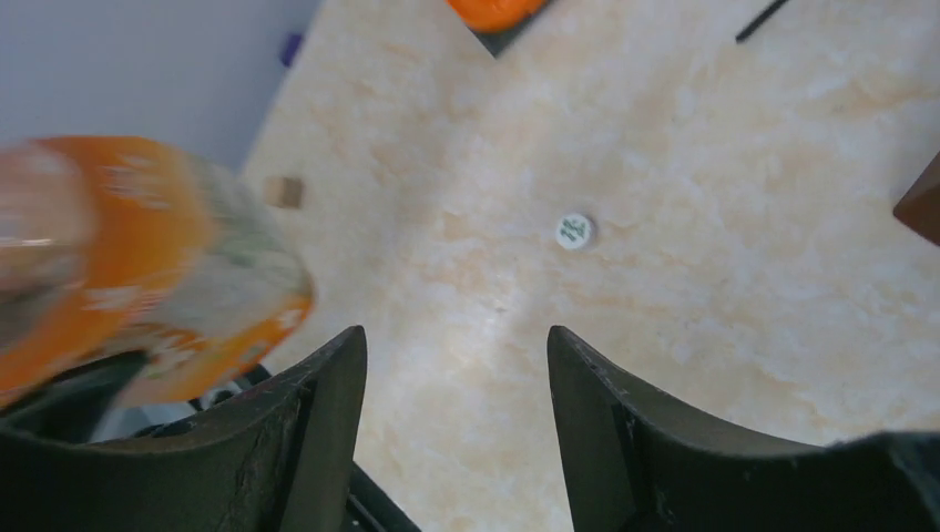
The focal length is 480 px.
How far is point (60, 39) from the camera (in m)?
0.469
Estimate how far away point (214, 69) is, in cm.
58.6
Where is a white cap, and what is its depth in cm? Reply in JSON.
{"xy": [575, 226], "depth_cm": 38.6}
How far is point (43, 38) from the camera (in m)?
0.459
